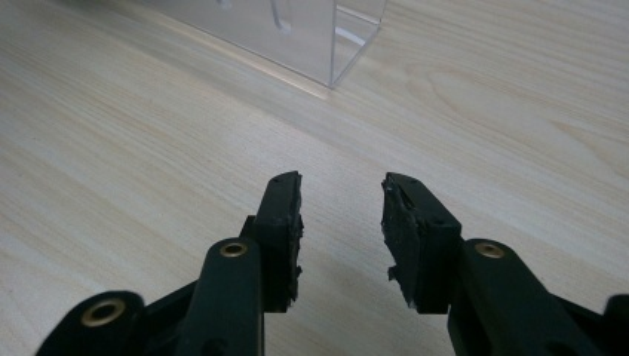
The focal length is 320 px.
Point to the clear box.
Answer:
(297, 37)

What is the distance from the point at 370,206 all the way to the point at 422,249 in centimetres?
7.6

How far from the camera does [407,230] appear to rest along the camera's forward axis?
80mm

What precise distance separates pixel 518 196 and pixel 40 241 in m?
0.22

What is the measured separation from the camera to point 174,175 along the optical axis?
0.516ft

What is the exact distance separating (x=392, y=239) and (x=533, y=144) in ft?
0.40

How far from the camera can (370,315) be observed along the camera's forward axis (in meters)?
0.13

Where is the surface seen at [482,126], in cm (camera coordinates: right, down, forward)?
(8.9, -2.7, 16.9)

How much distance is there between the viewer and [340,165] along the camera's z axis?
0.16 meters

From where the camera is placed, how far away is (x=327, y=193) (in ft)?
0.50

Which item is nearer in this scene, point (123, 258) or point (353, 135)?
point (123, 258)

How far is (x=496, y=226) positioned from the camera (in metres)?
0.14

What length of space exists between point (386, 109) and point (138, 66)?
14.8cm

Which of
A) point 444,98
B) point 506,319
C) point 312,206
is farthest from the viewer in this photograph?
point 444,98

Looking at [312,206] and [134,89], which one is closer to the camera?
[312,206]

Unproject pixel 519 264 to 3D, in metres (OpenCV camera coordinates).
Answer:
(0.042, 0.018, 0.065)

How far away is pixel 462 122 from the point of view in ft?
0.56

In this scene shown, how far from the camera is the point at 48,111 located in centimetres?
17.6
